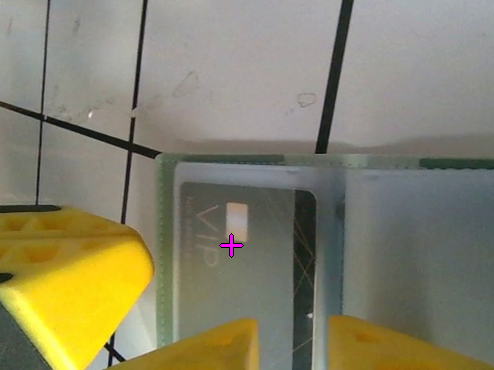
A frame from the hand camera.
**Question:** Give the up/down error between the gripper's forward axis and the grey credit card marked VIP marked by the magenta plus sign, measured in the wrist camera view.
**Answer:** 0.2cm up

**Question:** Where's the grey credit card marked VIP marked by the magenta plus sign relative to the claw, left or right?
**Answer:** left

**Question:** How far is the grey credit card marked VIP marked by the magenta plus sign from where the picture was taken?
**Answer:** ~12.3cm

